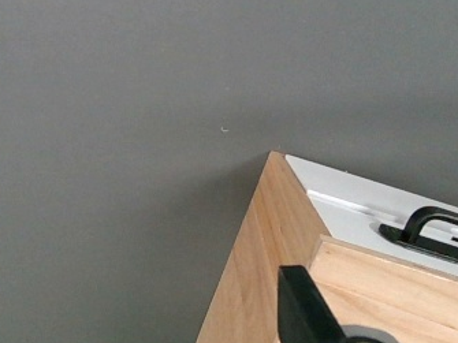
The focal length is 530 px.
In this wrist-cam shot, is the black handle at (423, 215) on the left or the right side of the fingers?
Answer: The black handle at (423, 215)? right.
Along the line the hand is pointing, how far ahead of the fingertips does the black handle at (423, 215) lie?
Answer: Around 253mm forward.
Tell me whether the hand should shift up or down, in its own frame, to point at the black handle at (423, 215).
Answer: Move down.
